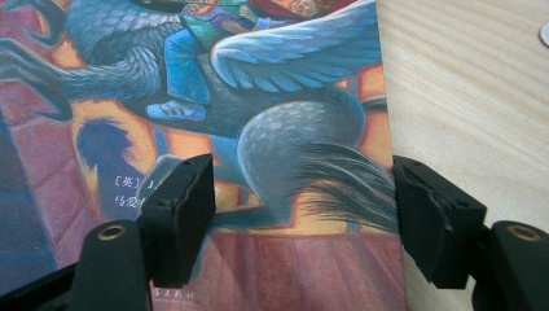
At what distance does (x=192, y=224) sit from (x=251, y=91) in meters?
0.056

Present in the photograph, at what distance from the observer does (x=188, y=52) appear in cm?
12.3

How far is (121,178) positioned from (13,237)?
0.140ft

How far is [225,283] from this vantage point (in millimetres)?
86

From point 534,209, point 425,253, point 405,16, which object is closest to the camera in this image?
point 425,253

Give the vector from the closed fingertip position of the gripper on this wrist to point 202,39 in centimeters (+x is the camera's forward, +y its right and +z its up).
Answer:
(1.2, -4.0, 6.0)

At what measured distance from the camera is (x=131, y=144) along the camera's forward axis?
0.352 feet

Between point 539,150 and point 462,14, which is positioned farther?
point 462,14

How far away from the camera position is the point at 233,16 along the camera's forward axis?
0.127 metres

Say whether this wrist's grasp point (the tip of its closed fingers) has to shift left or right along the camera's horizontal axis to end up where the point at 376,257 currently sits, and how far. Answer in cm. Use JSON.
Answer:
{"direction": "right", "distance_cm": 2.1}

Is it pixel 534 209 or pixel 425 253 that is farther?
pixel 534 209

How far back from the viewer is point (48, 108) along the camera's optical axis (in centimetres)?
12.1

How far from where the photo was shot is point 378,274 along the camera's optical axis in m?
0.081

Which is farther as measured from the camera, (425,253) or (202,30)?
(202,30)

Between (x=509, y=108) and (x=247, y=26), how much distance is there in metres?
0.116

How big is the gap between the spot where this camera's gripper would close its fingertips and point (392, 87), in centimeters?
6.6

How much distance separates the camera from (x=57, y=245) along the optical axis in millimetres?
97

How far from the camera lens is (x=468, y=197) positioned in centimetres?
6.7

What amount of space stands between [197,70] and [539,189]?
139mm

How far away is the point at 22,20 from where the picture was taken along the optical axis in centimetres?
14.4

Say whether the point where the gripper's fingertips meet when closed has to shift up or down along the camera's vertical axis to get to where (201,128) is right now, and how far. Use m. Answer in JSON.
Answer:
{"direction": "up", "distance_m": 0.018}

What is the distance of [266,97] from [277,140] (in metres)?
0.019

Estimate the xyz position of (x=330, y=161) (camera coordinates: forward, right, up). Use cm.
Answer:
(9.4, 1.9, -0.2)

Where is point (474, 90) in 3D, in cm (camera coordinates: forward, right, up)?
(12.3, 8.9, 2.9)

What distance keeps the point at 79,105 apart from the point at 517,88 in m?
0.188

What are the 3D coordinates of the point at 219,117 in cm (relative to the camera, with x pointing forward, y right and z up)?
(10.6, -2.0, 1.5)

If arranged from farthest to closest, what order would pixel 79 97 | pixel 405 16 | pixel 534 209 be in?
pixel 405 16, pixel 79 97, pixel 534 209
